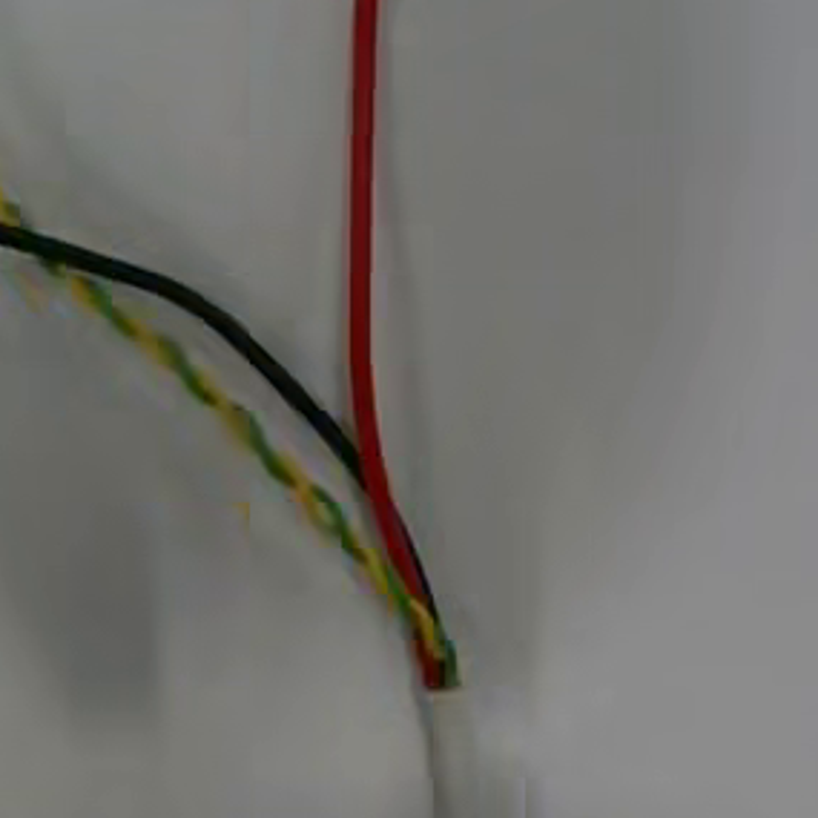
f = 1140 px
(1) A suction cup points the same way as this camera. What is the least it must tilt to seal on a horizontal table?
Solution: 22 deg
